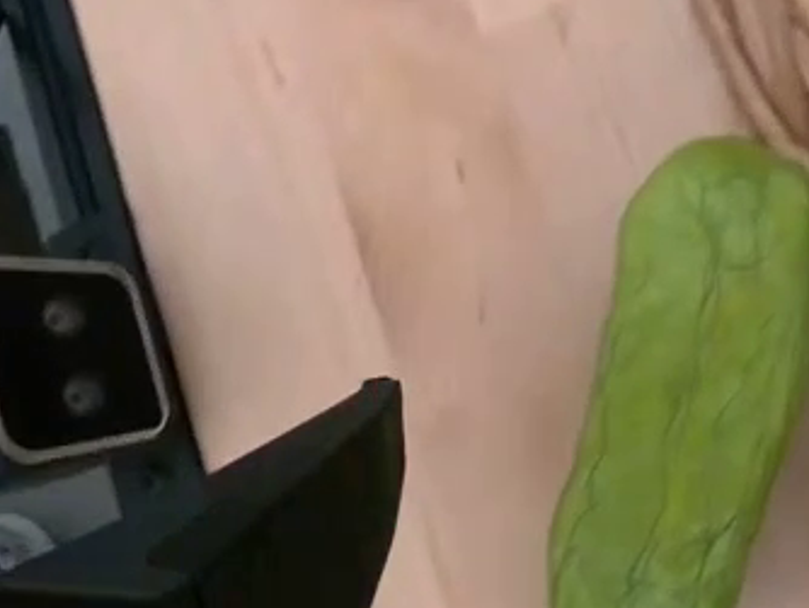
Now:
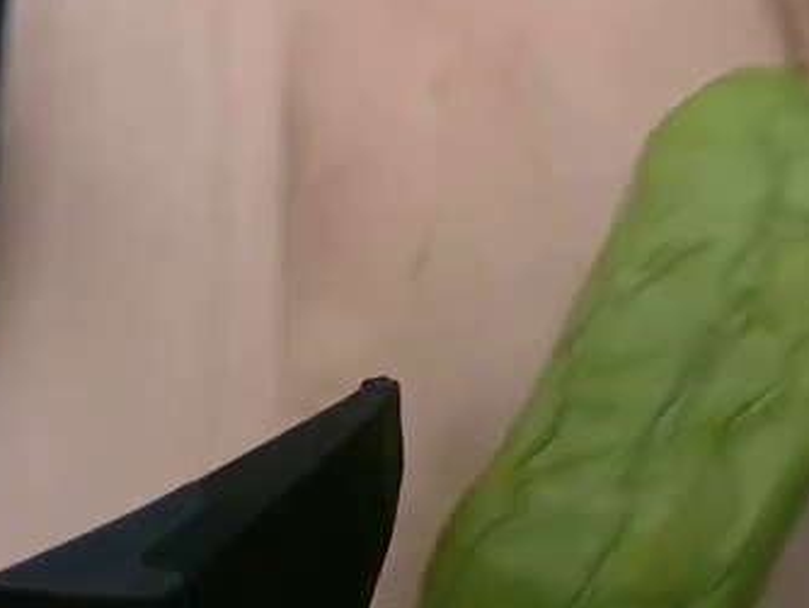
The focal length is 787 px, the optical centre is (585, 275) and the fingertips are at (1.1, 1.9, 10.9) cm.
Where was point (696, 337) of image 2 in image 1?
[682, 369]
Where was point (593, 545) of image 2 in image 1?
[648, 516]
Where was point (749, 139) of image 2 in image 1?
[689, 220]
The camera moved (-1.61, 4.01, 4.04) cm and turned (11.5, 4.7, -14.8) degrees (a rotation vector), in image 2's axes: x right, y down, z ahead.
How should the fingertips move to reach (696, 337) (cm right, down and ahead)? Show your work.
Match in image 1: (682, 369)
Lens distortion: small
Without the rotation = (682, 369) rotated by (-11.5, -4.7, 14.8) degrees = (571, 547)
Parallax in y = 547 - 337 = 210 px
Pixels from centre = 547 - 275 = 272 px
Depth = (focal length * move down - pixels from centre * move ahead) / parallax = (787 * 4.01 - 272 * 4.04) / 210 = (3155.87 - 1098.88) / 210 = 2056.99 / 210 = 9.8 cm
Right of the camera = (x - centre x) * depth / focal length = (696 - 585) * 9.8 / 787 = 1.4 cm
Down from the camera = (y - centre y) * depth / focal length = (337 - 275) * 9.8 / 787 = 0.8 cm
Offset = (right, down, depth) - fingertips = (1.4, 0.8, 9.8) - (1.1, 1.9, 10.9) = (0.3, -1.1, -1.1) cm
Between the fingers? maybe
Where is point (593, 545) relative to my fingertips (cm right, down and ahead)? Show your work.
Match in image 1: (648, 516)
Lens distortion: small
Without the rotation = (648, 516) rotated by (-11.5, -4.7, 14.8) degrees = (496, 702)
Parallax in y = 702 - 545 = 157 px
Pixels from centre = 702 - 275 = 427 px
Depth = (focal length * move down - pixels from centre * move ahead) / parallax = (787 * 4.01 - 427 * 4.04) / 157 = (3155.87 - 1725.08) / 157 = 1430.79 / 157 = 9.1 cm
Right of the camera = (x - centre x) * depth / focal length = (593 - 585) * 9.1 / 787 = 0.1 cm
Down from the camera = (y - centre y) * depth / focal length = (545 - 275) * 9.1 / 787 = 3.1 cm
Offset = (right, down, depth) - fingertips = (0.1, 3.1, 9.1) - (1.1, 1.9, 10.9) = (-1.0, 1.2, -1.8) cm
Between the fingers? yes
